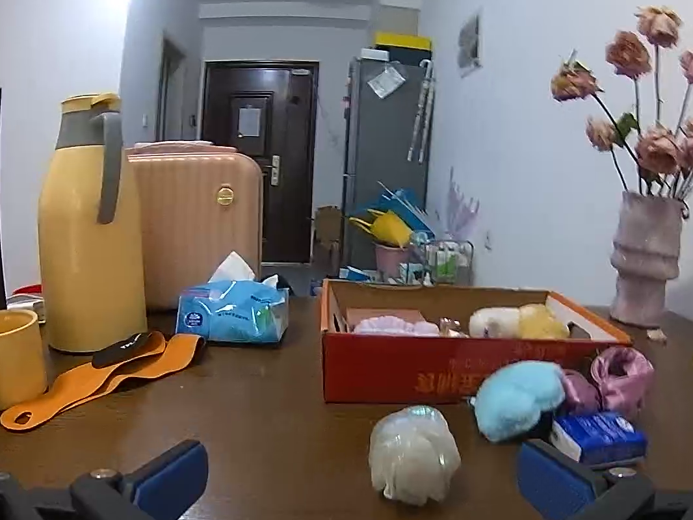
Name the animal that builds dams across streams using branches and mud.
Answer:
The beaver
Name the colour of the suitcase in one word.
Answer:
Pink
Of the blue tissue pack near (597,436) and the yellow thermos near (90,228), which sits deeper in the scene? Use a full sentence.
Answer:
Ranking the blue tissue pack near (597,436) and the yellow thermos near (90,228) by depth, the farther comes out as the yellow thermos.
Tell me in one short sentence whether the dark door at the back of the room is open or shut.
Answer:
The dark door is shut.
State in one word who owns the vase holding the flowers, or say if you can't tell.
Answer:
Unknown
